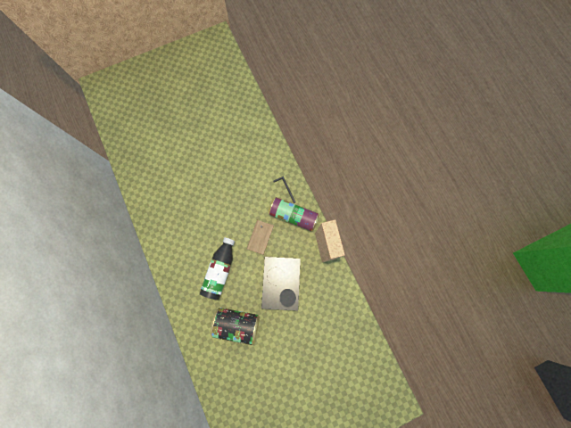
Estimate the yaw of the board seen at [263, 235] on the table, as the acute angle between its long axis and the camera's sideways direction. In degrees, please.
About 71°

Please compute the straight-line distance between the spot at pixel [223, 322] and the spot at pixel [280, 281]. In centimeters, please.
About 17.6cm

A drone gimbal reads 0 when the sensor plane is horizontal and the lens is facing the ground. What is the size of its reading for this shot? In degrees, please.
About 12°

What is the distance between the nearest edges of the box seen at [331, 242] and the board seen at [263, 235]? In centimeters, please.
About 11.7cm

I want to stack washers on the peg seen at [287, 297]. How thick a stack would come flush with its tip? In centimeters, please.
About 4.3cm

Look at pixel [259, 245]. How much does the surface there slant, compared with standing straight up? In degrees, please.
About 90°

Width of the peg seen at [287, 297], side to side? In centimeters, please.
About 4.1cm

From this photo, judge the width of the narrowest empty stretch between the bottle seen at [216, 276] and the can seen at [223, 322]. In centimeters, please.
About 1.9cm

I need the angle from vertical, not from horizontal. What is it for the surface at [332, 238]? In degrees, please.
About 90°

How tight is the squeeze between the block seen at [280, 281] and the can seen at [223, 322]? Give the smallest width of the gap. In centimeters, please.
About 1.7cm

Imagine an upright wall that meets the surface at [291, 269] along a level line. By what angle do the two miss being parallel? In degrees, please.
About 90°

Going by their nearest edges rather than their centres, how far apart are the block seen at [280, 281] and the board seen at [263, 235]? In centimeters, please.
About 0.9cm

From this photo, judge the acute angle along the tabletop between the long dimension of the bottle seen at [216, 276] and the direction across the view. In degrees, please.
About 72°

